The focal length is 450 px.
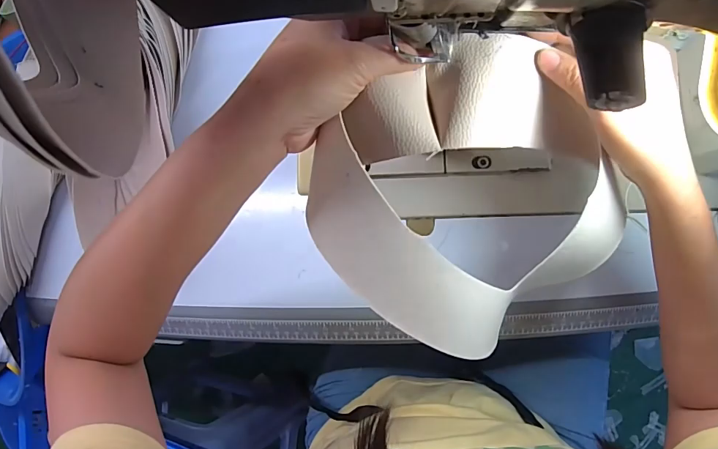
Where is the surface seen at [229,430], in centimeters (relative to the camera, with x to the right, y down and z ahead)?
(-25.8, 38.9, 77.4)

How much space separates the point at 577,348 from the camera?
0.510 metres

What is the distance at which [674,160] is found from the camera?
20.4cm

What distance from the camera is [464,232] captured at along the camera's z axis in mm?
414

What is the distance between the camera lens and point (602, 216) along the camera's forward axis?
0.809 ft

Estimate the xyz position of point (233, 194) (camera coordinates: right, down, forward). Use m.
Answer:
(-0.069, -0.017, 0.240)

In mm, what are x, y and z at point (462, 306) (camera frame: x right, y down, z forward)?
(58, 46, 248)

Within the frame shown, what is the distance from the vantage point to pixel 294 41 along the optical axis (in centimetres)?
20.9

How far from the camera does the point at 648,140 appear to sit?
20.3 cm

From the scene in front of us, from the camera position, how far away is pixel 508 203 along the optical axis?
40.5cm

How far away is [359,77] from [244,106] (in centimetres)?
5.8

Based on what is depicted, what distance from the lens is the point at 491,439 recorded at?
1.106 ft

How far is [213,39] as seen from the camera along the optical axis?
19.55 inches
